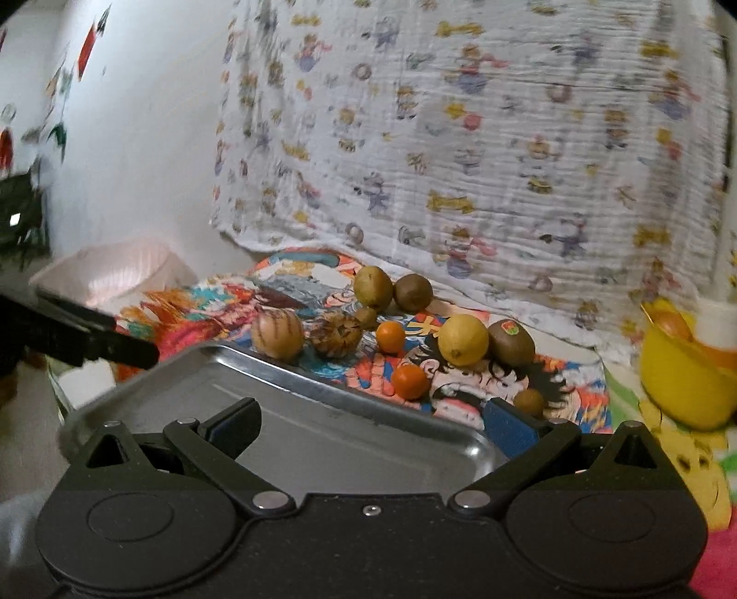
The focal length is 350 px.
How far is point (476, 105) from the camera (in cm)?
41.8
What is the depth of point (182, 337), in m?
0.345
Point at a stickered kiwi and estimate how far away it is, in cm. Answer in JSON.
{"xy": [512, 342], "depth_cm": 36.9}
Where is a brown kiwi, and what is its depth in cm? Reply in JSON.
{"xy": [414, 293], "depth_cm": 46.9}
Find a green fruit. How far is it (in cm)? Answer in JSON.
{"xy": [373, 286], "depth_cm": 45.8}
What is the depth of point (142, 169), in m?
0.924
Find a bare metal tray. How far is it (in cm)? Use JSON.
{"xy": [322, 382], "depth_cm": 30.1}
